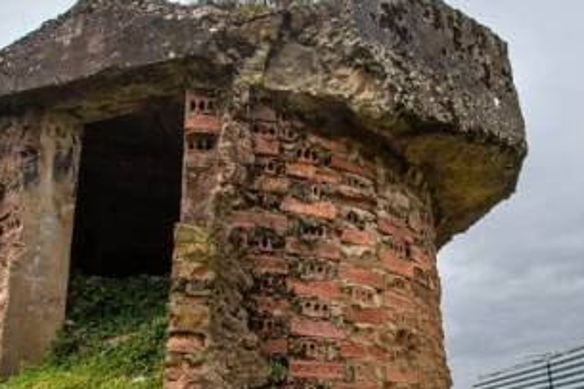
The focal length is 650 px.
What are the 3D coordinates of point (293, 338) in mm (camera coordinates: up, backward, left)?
(-926, -4059, -14)

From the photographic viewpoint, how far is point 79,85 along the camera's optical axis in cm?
515

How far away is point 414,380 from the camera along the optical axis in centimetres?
460

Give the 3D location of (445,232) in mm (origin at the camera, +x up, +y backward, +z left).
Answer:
(-412, -6703, -1609)

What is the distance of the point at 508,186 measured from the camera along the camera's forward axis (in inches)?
234

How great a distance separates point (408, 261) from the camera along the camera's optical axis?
16.1 ft

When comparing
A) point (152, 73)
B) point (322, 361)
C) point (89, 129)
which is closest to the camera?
point (322, 361)

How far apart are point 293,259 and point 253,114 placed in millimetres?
1089

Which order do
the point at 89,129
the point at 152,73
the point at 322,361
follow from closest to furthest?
the point at 322,361 < the point at 152,73 < the point at 89,129

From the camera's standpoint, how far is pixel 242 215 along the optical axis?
168 inches

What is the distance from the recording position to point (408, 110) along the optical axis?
4.58m

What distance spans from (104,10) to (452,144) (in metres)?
2.84

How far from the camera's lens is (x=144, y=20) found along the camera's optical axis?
4.99 metres

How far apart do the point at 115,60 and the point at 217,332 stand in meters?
2.37

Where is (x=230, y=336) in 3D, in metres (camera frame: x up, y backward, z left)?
(-0.83, -3.68, 0.35)

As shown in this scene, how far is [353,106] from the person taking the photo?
4.52 metres

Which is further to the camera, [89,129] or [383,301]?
[89,129]

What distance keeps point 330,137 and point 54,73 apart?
7.16ft

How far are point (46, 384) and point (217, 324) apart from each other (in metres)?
1.41

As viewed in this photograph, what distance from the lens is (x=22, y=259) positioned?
16.8 ft

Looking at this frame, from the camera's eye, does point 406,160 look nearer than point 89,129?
Yes

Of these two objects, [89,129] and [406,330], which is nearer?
[406,330]

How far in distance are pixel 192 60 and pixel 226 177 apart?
1.06 metres
